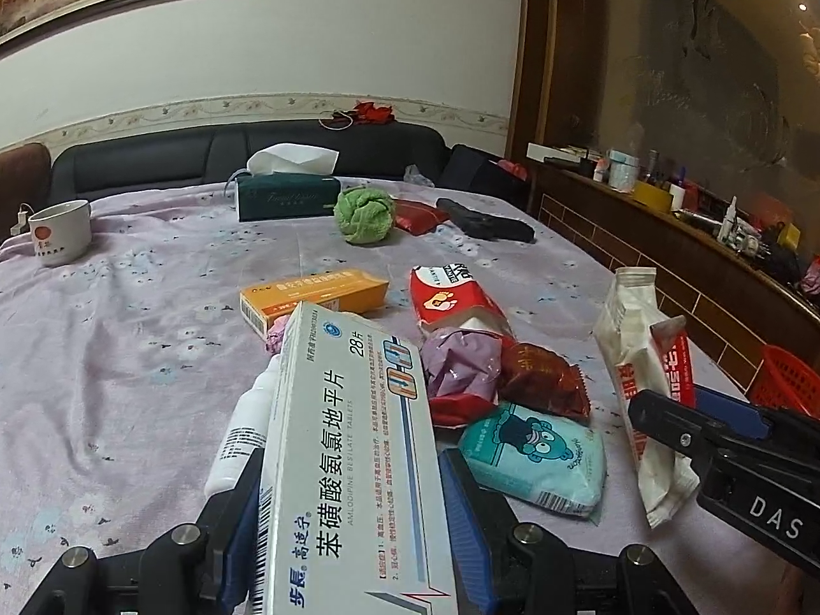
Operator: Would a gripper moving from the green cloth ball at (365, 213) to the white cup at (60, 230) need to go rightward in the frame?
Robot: no
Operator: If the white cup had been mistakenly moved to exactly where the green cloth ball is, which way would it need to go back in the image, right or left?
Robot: left
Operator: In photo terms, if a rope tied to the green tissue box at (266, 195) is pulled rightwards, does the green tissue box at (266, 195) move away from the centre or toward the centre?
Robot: toward the centre
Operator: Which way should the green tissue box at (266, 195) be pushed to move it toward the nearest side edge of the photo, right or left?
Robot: left
